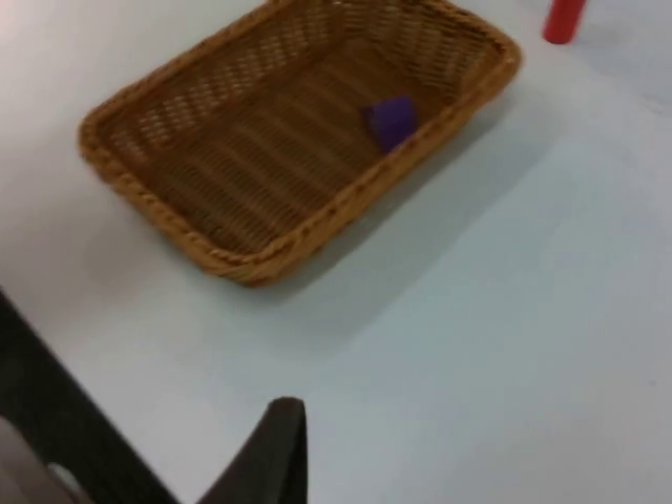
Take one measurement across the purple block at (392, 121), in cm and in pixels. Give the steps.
Physical span ≈ 3.5 cm
Edges: (372, 132), (414, 111)
Span in the image = √((414 - 372)² + (132 - 111)²) = 47 px
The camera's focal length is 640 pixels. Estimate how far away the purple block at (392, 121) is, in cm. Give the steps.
Distance = focal length · physical span / span in the image = 640 · 3.5 / 47 = 47.7 cm
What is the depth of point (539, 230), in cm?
46.4
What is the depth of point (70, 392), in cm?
41.7
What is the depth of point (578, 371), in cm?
40.3
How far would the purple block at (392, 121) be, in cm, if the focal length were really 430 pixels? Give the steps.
Distance = focal length · physical span / span in the image = 430 · 3.5 / 47 = 32.0 cm
